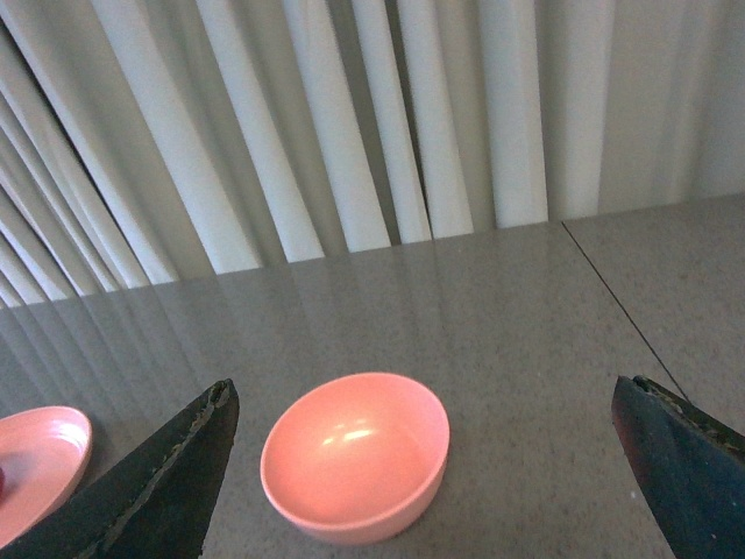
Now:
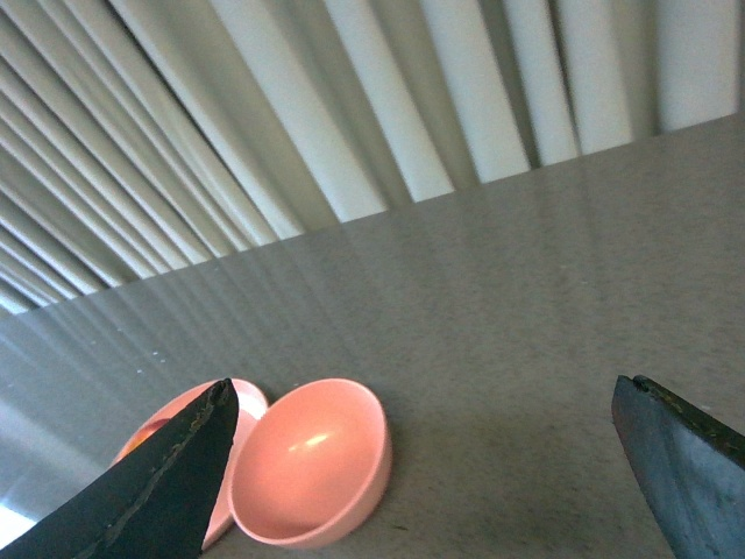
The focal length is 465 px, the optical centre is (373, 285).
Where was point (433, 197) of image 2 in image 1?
[305, 260]
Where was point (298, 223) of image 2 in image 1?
[173, 270]
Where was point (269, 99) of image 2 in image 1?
[160, 149]
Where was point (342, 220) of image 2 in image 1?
[218, 272]
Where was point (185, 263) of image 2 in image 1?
[42, 299]
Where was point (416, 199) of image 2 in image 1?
[290, 260]
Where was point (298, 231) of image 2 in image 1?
[172, 278]
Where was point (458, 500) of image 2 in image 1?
[264, 517]
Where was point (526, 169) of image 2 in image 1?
[387, 245]
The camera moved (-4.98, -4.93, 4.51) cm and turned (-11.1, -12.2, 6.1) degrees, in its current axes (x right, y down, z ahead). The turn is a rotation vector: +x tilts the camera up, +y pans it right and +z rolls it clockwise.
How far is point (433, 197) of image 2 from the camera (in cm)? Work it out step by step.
Same point in image 1: (305, 260)
Lens distortion: small
Without the rotation = (305, 260) rotated by (11.1, 12.2, -6.1) degrees = (397, 170)
Parallax in x = 397 − 433 = -36 px
Pixels from centre = 397 − 373 = 24 px
Depth = (focal length × move right − pixels from centre × move ahead) / parallax = (465 × (-4.98) − 24 × 4.51) / (-36) = (-2315.7 − 108.24) / (-36) = -2423.94 / (-36) = 67.3 cm
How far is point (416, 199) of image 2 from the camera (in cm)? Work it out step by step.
Same point in image 1: (290, 260)
Lens distortion: small
Without the rotation = (290, 260) rotated by (11.1, 12.2, -6.1) degrees = (382, 172)
Parallax in x = 382 − 416 = -34 px
Pixels from centre = 382 − 373 = 9 px
Depth = (focal length × move right − pixels from centre × move ahead) / parallax = (465 × (-4.98) − 9 × 4.51) / (-34) = (-2315.7 − 40.59) / (-34) = -2356.29 / (-34) = 69.3 cm
